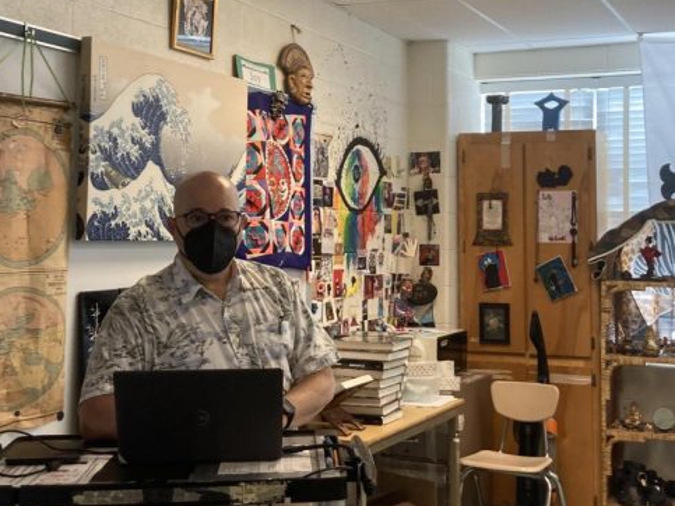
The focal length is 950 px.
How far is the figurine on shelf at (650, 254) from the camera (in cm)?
516.4
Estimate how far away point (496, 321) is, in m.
5.44
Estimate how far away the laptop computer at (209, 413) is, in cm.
196.9
